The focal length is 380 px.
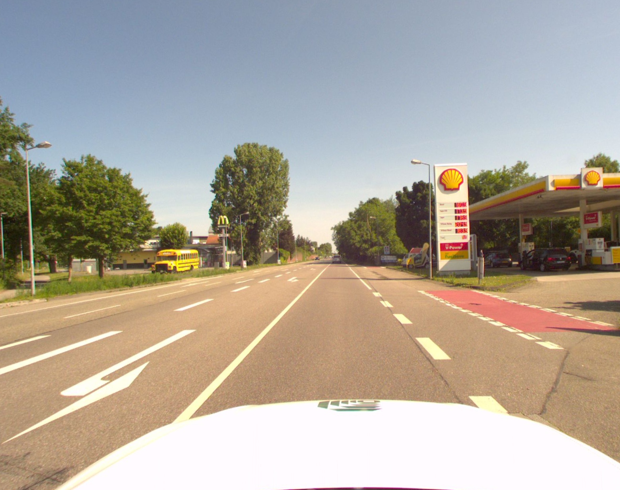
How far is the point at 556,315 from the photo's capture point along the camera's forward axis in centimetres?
902

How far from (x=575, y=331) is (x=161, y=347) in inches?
298

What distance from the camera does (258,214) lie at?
78.3 metres

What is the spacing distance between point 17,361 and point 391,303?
353 inches

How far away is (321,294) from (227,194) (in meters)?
68.6

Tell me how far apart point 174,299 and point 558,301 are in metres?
13.5

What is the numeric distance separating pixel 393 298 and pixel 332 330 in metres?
5.89

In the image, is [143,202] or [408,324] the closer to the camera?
[408,324]

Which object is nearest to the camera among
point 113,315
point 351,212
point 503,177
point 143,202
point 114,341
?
point 114,341

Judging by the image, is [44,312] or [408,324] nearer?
[408,324]

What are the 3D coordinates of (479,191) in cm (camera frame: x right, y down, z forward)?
(2288, -706, 4982)

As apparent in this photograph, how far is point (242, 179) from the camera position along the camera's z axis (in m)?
78.7

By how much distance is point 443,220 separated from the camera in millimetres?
23431

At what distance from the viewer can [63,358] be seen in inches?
243

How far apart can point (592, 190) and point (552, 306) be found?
15394mm

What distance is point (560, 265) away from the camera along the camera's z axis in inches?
942

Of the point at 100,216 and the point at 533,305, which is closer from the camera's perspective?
the point at 533,305

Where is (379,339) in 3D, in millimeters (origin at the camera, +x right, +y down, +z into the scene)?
(1258, 1653, 6627)

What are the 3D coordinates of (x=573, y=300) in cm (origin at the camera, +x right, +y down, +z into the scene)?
(852, 176, 1155)

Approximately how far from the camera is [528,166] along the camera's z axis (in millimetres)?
52001

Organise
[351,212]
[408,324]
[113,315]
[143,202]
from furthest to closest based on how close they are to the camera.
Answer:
[351,212]
[143,202]
[113,315]
[408,324]

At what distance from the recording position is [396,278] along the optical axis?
25.0 metres

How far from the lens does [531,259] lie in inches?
1044
